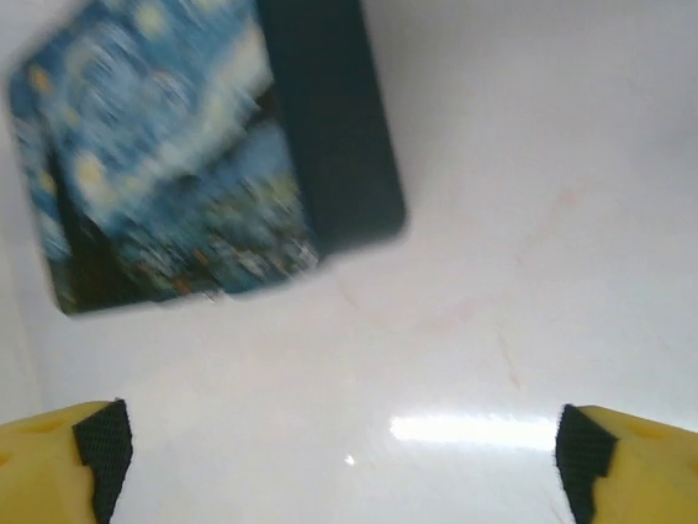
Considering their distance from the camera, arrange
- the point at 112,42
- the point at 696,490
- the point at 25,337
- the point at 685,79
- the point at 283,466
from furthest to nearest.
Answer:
the point at 25,337
the point at 283,466
the point at 112,42
the point at 685,79
the point at 696,490

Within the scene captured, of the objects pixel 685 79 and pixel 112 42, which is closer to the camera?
pixel 685 79

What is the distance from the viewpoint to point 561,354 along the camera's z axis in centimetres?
19.1

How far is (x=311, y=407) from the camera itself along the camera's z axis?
0.265 meters

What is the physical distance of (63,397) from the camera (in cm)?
42.0

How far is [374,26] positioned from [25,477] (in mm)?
202

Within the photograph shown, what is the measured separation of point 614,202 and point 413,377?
0.113m

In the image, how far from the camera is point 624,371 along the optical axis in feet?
0.592

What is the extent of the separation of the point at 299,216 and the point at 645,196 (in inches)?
4.68

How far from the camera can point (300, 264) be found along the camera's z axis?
157mm

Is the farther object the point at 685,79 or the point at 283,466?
the point at 283,466

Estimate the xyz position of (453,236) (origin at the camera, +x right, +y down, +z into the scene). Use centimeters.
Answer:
(4.4, -1.1, 20.6)

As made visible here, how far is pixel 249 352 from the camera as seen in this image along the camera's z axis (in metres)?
0.284

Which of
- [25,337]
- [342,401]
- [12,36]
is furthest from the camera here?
[25,337]

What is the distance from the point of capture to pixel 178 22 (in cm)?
16.7

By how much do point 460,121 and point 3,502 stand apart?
184mm

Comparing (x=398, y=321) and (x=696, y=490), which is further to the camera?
(x=398, y=321)

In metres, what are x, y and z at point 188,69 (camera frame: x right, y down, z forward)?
(-0.057, -0.068, 0.169)

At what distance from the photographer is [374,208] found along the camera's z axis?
189 millimetres

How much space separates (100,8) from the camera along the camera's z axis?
0.189 m

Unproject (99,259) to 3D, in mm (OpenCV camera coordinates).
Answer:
(-115, -1, 219)

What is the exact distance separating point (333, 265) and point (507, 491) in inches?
5.03

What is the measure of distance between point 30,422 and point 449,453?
0.611ft
